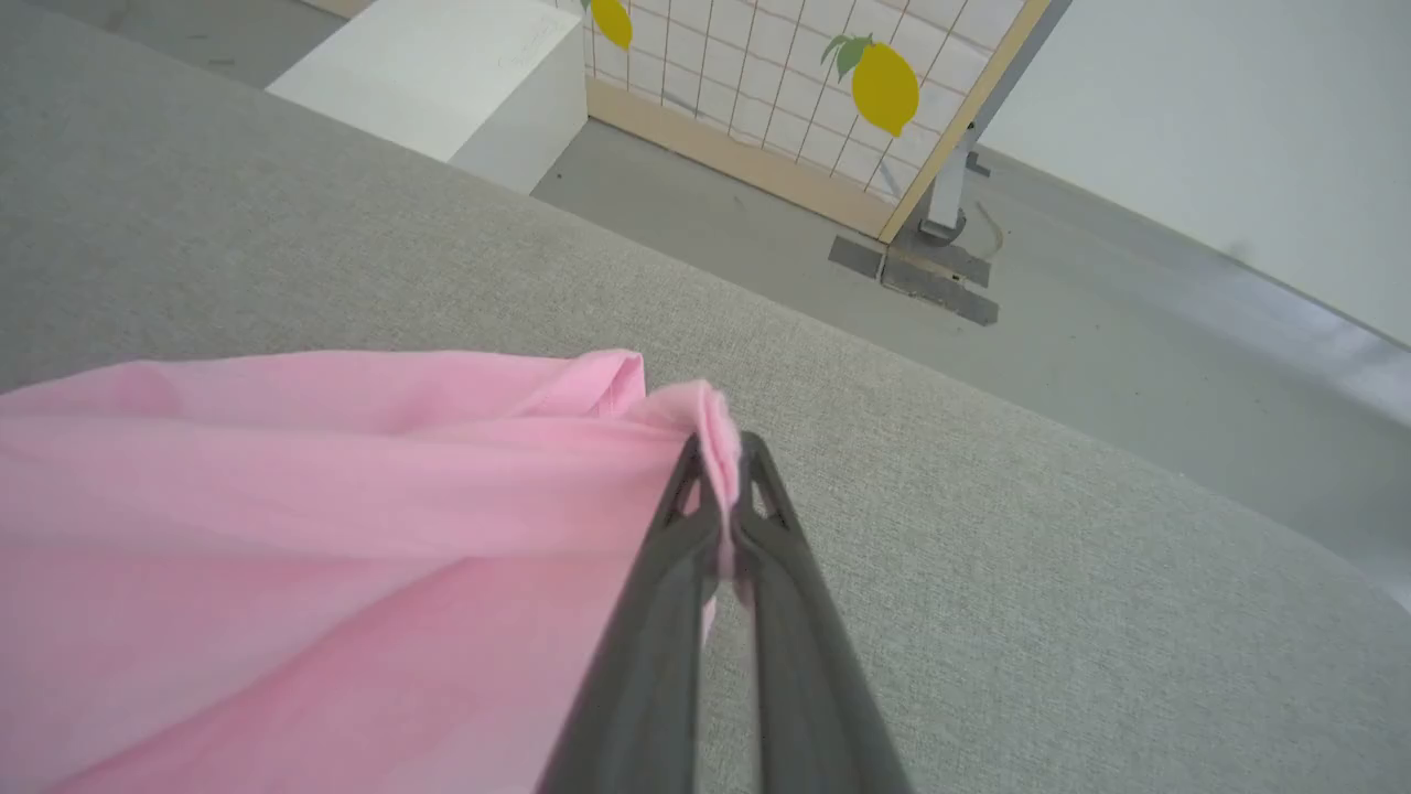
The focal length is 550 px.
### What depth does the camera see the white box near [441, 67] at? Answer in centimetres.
59.8 centimetres.

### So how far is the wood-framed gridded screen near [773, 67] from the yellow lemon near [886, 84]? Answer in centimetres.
13.2 centimetres.

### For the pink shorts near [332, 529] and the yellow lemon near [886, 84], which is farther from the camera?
The yellow lemon.

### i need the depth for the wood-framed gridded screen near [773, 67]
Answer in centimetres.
63.0 centimetres.

